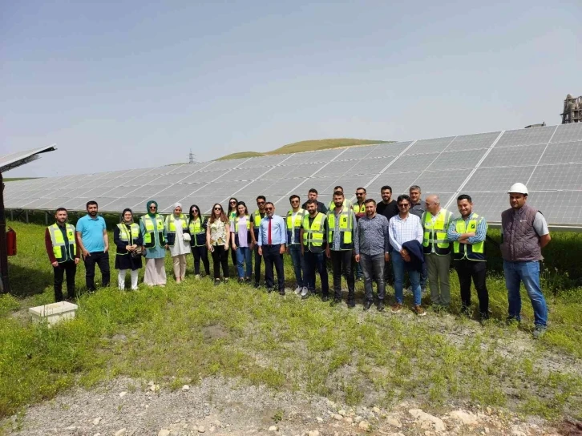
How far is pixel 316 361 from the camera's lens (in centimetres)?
448

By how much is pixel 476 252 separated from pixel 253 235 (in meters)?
4.01

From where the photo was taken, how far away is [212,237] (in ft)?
25.1

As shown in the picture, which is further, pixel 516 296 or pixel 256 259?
pixel 256 259

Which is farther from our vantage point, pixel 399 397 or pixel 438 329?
pixel 438 329

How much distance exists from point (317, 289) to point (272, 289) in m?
0.90

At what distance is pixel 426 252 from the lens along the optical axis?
5.96 m

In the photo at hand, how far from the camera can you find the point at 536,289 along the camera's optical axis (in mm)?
4977

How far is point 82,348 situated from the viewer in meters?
4.73

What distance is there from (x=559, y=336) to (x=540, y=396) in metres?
1.47

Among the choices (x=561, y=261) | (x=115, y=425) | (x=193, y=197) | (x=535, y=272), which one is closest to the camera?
(x=115, y=425)

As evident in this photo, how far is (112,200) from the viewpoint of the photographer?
1548cm

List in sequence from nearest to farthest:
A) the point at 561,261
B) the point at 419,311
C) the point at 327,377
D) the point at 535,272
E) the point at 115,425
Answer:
the point at 115,425 → the point at 327,377 → the point at 535,272 → the point at 419,311 → the point at 561,261

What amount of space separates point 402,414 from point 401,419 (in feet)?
0.26

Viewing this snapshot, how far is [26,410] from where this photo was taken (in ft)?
12.0

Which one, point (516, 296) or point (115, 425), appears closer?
point (115, 425)

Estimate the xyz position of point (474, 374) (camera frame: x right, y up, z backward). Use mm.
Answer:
(1994, -1706, -4102)

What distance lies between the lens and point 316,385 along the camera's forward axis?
12.9 feet

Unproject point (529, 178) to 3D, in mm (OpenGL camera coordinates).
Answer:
(5099, 848, -8055)

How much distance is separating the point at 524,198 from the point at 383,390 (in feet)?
10.5

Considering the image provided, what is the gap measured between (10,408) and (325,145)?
69.9 metres

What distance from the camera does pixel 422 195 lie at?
326 inches

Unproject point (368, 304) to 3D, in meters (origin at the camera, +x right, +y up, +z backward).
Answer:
(1.27, -1.43, -6.20)
